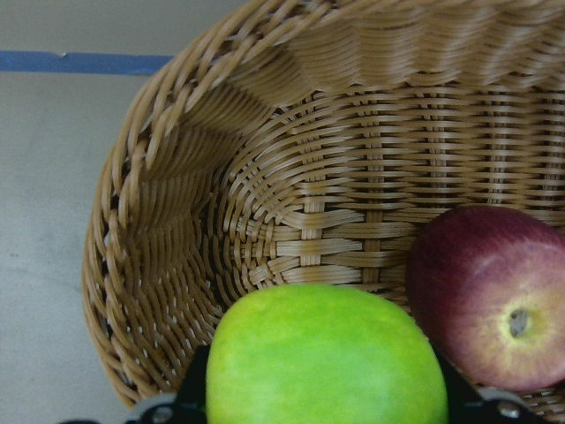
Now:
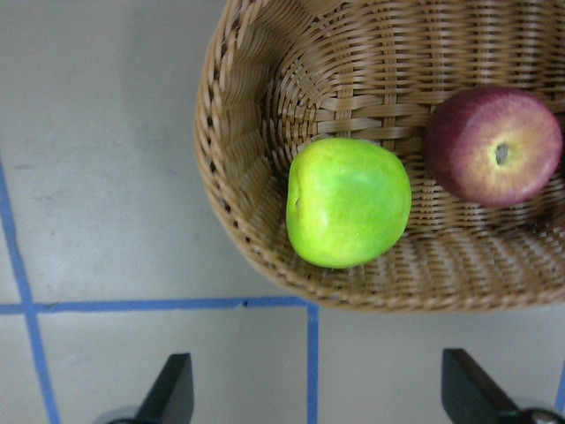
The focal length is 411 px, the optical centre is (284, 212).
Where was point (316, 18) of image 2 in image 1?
[278, 110]
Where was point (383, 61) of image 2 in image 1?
[366, 168]
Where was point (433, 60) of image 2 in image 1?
[431, 168]
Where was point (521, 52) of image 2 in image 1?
[546, 162]
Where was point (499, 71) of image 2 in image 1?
[517, 184]
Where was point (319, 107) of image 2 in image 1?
[279, 223]
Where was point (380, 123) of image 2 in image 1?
[361, 245]
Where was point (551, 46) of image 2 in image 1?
out of view
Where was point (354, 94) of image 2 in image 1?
[326, 208]
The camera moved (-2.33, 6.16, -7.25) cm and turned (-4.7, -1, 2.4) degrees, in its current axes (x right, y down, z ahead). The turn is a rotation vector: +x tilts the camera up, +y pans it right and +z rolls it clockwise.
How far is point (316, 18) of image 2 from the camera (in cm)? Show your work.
Match in image 1: (278, 110)
Lens distortion: small
Corrected for the turn = (278, 110) rotated by (4.7, 1, -2.4) degrees = (280, 74)
Shift in y = 74 - 18 = 56 px
Pixels from centre = 74 - 212 = -138 px
Depth = (focal length * move down - pixels from centre * move ahead) / shift = (411 * 6.16 - (-138) * (-7.25)) / 56 = (2531.76 - 1000.5) / 56 = 1531.26 / 56 = 27.3 cm
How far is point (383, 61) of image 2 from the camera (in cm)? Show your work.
Match in image 1: (366, 168)
Lens distortion: small
Corrected for the turn = (366, 168) rotated by (4.7, 1, -2.4) degrees = (372, 130)
Shift in y = 130 - 61 = 69 px
Pixels from centre = 130 - 212 = -82 px
Depth = (focal length * move down - pixels from centre * move ahead) / shift = (411 * 6.16 - (-82) * (-7.25)) / 69 = (2531.76 - 594.5) / 69 = 1937.26 / 69 = 28.1 cm
